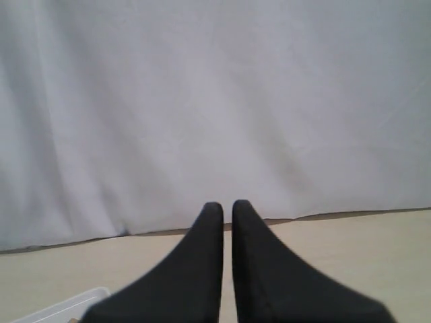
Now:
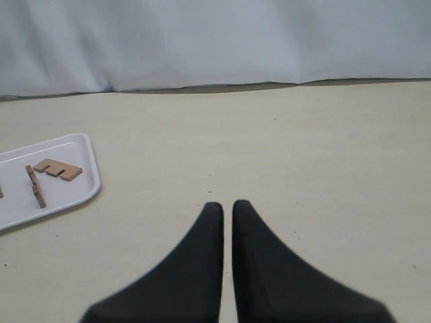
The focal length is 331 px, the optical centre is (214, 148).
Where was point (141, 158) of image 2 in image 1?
hidden
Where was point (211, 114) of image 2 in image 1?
hidden
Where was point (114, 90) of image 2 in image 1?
[129, 234]
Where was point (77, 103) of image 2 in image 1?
[96, 250]
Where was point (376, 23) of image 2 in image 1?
[350, 168]
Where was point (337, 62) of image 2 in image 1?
[323, 199]
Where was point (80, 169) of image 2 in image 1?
out of view
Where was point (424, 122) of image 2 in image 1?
[408, 256]
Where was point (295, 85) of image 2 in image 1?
[291, 220]
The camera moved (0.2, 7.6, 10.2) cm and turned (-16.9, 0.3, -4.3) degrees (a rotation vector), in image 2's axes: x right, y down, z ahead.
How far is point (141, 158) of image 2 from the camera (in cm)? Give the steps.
In image 1: hidden, so can't triangulate
Estimated depth ≈ 50.5 cm
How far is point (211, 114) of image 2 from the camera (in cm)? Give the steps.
In image 1: hidden, so can't triangulate
Estimated depth ≈ 60.6 cm
